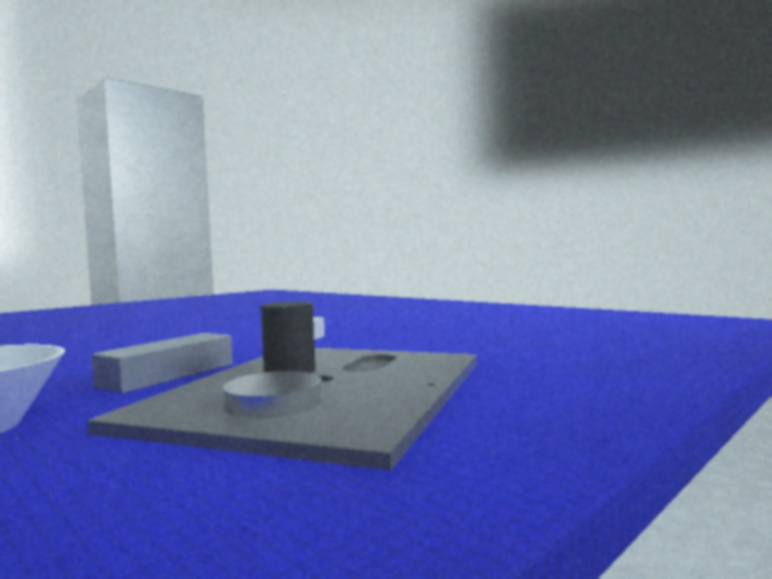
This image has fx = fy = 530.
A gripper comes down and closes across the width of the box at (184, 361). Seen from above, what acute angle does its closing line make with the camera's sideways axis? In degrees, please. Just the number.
31

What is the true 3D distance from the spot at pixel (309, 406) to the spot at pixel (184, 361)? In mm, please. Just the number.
165

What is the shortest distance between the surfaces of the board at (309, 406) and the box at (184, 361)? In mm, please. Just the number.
29

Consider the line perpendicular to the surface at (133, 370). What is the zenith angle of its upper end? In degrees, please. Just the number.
90

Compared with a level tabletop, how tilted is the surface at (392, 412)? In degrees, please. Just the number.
0

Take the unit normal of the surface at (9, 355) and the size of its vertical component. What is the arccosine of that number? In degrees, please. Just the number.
57

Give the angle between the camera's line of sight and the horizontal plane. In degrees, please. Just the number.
4

